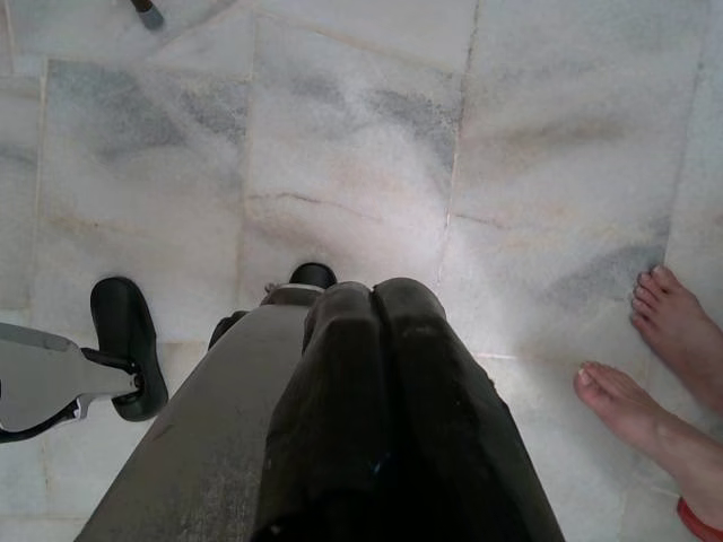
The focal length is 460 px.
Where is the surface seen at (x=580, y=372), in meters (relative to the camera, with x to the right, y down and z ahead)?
(0.265, 0.129, 0.540)

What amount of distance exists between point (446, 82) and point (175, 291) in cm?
45.8

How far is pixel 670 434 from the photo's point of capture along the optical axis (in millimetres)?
495

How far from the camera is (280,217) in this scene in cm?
60.8

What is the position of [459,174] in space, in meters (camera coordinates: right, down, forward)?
(0.135, -0.121, 0.612)

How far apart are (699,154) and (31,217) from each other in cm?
90.6

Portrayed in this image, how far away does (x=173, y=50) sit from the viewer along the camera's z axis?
58.5 cm

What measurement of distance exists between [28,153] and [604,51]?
774 mm

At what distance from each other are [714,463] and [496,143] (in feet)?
1.43

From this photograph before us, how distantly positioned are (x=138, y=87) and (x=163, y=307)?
290mm

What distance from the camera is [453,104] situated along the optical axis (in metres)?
0.60

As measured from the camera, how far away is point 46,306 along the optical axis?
611 mm

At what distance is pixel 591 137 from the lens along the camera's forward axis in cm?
61.5

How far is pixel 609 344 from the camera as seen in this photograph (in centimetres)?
63.4

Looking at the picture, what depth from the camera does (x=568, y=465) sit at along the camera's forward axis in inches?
25.44

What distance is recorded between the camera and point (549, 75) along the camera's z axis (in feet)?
1.99

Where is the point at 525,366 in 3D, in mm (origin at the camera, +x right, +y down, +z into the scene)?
(235, 143, 635)

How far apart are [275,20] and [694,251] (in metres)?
0.65
